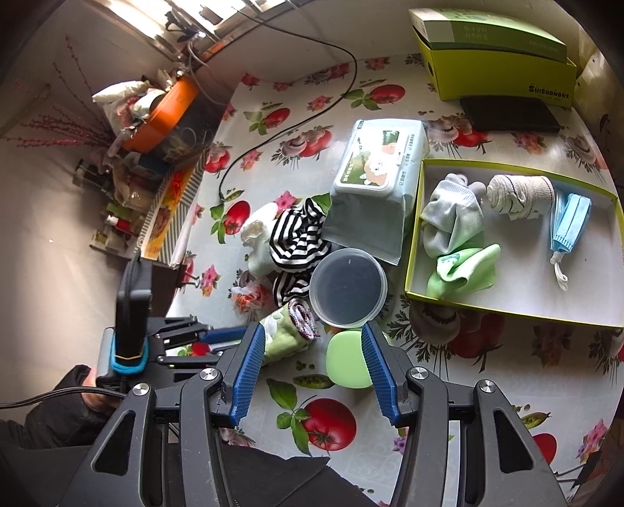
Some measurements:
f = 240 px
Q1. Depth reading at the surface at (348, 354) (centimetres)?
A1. Close to 18 cm.

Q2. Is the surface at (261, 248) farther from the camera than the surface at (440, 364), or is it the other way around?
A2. The surface at (261, 248) is farther.

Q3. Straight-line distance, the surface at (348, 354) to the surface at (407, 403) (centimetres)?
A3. Best guess: 12 cm.

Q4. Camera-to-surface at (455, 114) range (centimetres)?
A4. Around 26 cm.

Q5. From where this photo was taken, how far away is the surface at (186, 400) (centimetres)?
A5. The depth is 6 cm.

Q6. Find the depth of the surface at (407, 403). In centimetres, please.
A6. The camera is 7 cm from the surface at (407, 403).

